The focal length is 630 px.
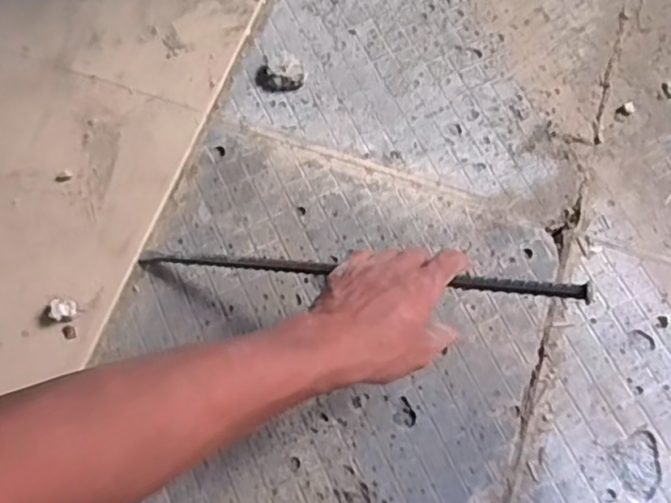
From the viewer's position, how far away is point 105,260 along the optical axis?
1.992ft

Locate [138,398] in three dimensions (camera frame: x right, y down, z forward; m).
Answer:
(-0.084, 0.063, 0.272)

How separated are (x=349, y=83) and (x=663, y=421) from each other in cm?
44.9

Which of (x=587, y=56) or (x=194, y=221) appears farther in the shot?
(x=587, y=56)

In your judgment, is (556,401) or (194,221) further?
(194,221)

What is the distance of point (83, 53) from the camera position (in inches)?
26.86

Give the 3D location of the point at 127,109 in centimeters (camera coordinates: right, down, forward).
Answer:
(-21.7, -14.7, 66.1)

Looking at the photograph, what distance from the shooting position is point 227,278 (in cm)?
60.7

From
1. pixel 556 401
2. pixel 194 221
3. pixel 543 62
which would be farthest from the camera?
pixel 543 62

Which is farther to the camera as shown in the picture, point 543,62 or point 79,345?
point 543,62

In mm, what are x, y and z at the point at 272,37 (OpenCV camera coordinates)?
(-70, -237, 703)

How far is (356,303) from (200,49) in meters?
0.398

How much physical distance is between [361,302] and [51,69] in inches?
18.37

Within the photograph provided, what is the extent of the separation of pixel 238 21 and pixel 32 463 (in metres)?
0.578

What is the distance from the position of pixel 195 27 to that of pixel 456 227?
35.8 cm

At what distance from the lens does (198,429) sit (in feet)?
0.969

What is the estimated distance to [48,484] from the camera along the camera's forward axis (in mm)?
230

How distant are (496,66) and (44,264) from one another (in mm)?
508

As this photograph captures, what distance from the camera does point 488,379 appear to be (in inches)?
22.81

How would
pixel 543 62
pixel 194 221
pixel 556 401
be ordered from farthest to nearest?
pixel 543 62 → pixel 194 221 → pixel 556 401

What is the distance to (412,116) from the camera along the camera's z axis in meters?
0.672

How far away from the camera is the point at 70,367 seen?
22.44 inches

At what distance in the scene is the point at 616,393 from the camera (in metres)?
0.574
